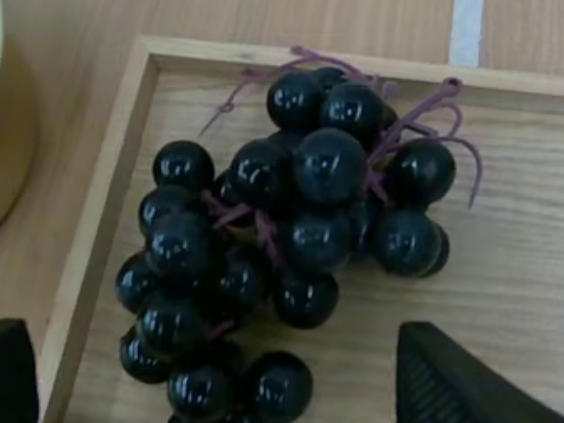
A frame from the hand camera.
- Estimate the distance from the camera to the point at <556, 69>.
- 25.3 cm
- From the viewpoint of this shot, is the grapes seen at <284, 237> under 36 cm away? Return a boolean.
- true
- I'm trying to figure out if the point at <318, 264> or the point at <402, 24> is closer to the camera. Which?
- the point at <318, 264>
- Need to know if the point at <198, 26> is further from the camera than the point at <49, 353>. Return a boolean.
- true
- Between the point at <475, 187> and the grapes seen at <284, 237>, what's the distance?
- 8.3 cm
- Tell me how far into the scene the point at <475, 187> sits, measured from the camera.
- 23.4 cm
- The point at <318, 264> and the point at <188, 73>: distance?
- 11.6 cm
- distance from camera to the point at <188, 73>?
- 26.4 cm
